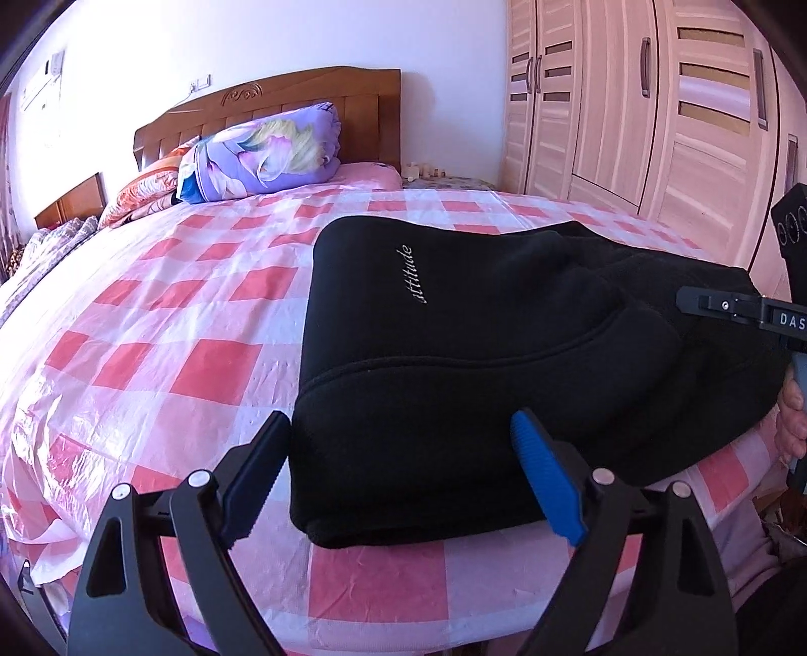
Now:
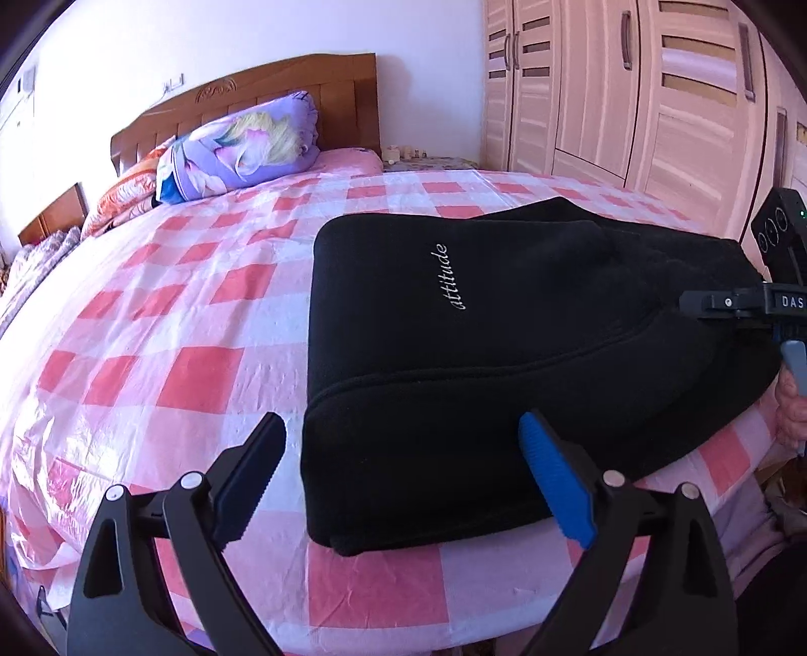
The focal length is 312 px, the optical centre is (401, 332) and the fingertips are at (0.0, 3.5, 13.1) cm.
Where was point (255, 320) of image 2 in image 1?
[274, 319]
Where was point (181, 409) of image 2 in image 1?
[195, 398]
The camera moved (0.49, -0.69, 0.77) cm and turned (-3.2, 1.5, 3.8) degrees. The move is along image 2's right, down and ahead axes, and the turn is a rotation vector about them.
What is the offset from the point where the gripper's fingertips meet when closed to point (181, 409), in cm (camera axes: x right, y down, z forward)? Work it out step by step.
Same point in image 1: (195, 398)
Lens distortion: too large to triangulate
Depth ≈ 15.1 cm
Right of the camera ≈ -13.4 cm
Down from the camera ≈ 4.7 cm
Offset = (right, down, depth) - fingertips = (-13.4, 4.7, 15.1) - (0.0, 3.5, 13.1) = (-13.4, 1.2, 2.0) cm
Between the fingers? no
